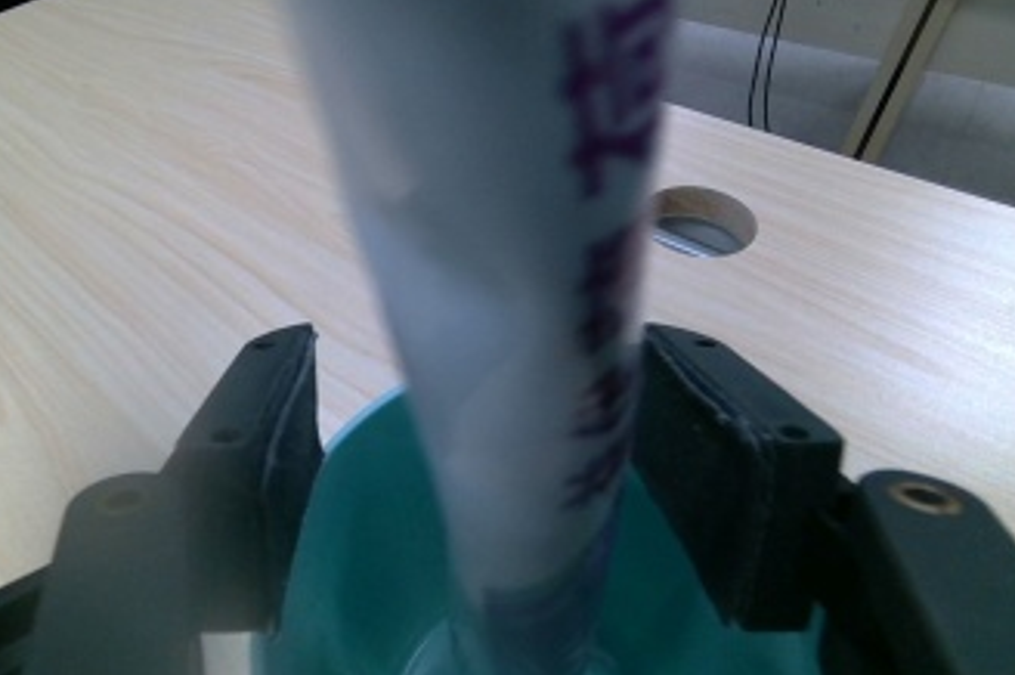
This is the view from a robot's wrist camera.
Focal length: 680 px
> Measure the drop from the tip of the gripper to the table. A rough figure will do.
108 mm.
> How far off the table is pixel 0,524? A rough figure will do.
0 mm.
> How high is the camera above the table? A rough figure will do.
195 mm.
